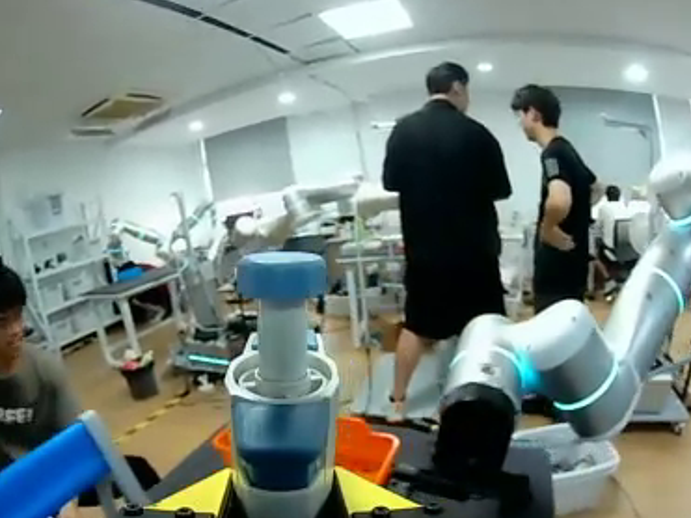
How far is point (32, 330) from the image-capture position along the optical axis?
3.230 metres

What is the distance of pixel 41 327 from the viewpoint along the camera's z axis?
3416mm

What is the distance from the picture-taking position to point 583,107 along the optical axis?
4.209 metres

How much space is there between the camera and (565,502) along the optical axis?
1.151 m

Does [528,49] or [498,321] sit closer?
[498,321]

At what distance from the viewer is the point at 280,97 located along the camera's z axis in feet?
14.861

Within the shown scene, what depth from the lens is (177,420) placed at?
2182 mm

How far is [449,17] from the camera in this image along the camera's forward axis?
2.749m

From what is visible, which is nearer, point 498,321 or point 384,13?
point 498,321

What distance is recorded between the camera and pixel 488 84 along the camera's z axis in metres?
4.465

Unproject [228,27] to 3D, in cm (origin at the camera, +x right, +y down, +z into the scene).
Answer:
(-76.3, -175.0, 246.9)

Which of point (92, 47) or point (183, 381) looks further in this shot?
point (183, 381)

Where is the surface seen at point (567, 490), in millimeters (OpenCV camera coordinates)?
(879, 800, 1128)

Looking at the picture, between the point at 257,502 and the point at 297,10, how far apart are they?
3.012m

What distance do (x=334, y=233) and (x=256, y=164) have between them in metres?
2.182

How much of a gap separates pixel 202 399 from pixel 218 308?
2.676 feet

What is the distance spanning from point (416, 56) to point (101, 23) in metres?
2.784
